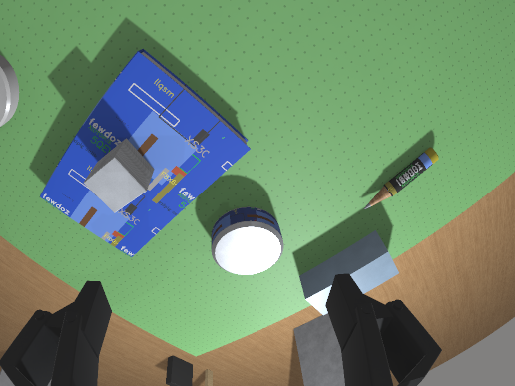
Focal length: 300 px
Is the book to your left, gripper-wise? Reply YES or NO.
YES
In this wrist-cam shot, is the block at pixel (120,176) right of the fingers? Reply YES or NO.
NO
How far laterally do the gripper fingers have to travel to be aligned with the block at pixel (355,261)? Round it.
Right 7 inches
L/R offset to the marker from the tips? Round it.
Right 9 inches
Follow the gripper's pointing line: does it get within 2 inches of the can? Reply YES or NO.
NO
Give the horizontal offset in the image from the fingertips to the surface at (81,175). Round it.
Left 5 inches
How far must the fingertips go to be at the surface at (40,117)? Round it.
Approx. 11 inches
